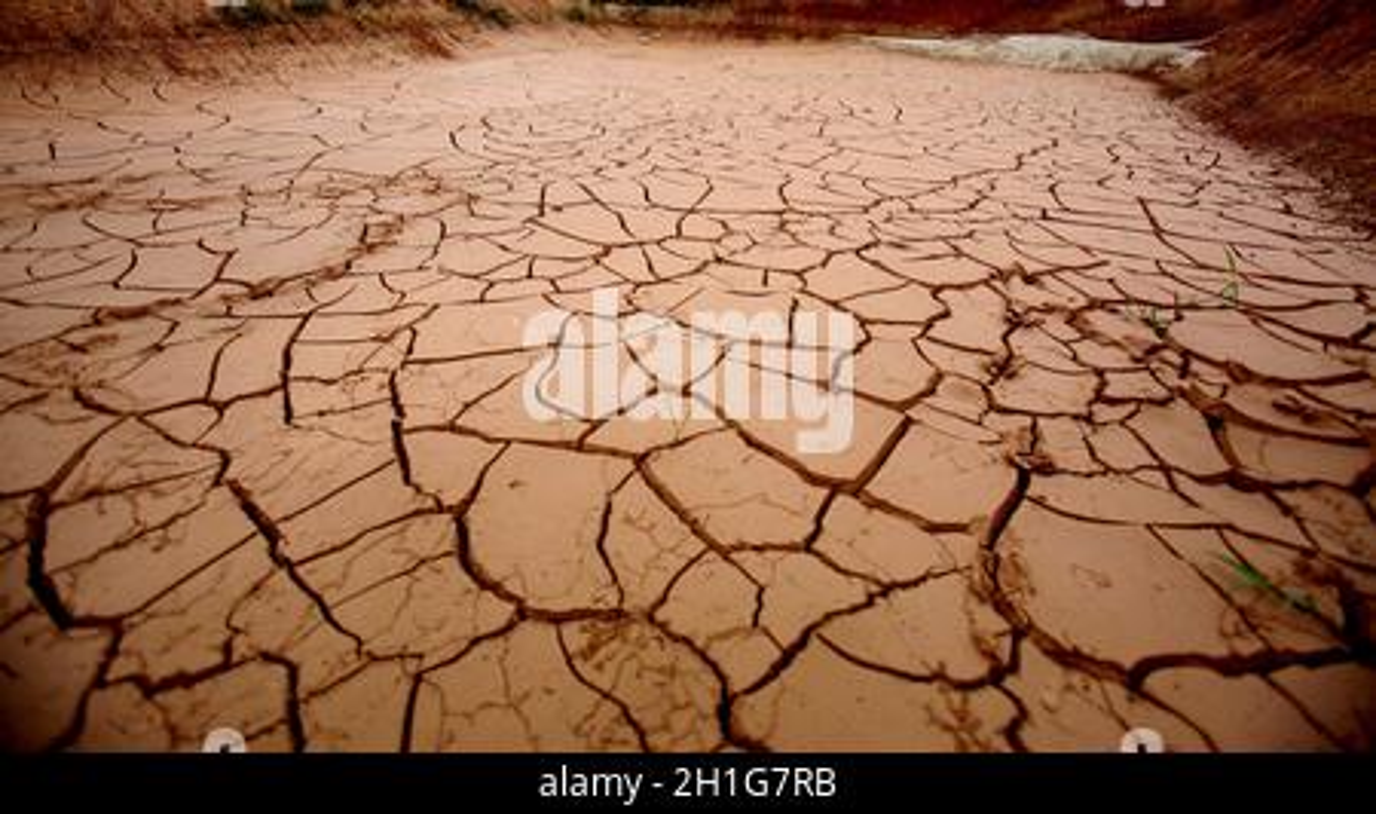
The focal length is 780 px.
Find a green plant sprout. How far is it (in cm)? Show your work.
Position in the image: (1270, 586)
Endpoints: (1218, 555), (1316, 613)
Size in the image = sqrt((1316 - 1218)^2 + (613 - 555)^2) = 114 px
Actual size ≈ 10.0 cm
Depth = focal length * actual size / size in the image = 780 * 10.0 / 114 = 68.4 cm
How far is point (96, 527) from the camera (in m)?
0.725
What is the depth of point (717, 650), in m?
0.636
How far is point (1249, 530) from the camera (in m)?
0.732
